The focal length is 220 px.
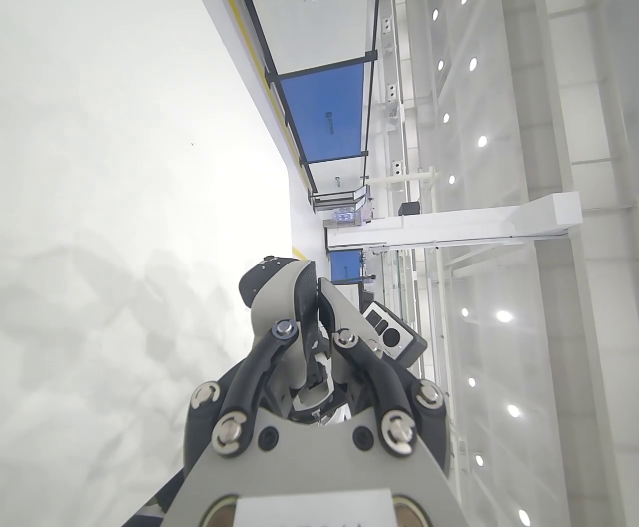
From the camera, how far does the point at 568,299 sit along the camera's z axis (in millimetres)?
2304

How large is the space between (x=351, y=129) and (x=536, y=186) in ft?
7.59

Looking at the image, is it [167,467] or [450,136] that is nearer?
[167,467]

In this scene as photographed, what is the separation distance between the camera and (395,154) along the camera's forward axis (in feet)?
13.40

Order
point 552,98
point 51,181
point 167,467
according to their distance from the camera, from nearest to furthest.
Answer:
1. point 51,181
2. point 167,467
3. point 552,98

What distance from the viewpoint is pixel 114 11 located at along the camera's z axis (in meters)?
0.18

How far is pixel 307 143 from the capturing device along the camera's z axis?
2.23 metres

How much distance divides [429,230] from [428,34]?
12.609ft

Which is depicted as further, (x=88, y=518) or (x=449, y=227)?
(x=449, y=227)

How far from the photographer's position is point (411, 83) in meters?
4.09

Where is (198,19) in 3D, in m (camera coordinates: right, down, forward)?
(-0.141, -0.313, 0.283)

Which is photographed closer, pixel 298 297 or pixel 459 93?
pixel 298 297

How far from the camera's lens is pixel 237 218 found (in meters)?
0.39

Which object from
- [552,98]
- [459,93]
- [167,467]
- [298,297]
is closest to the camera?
[298,297]

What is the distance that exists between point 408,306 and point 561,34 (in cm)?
403.4

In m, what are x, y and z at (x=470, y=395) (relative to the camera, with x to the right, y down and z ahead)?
(2.634, 2.151, 3.643)

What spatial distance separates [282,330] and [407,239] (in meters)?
3.21

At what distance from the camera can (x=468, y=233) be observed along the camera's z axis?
8.736ft

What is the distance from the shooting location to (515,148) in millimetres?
2679

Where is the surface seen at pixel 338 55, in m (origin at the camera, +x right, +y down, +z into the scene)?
(0.186, -1.336, 1.420)

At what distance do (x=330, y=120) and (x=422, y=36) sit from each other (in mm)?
3889

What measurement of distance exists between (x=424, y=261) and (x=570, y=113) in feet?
8.99

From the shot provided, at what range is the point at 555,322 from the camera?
7.888ft
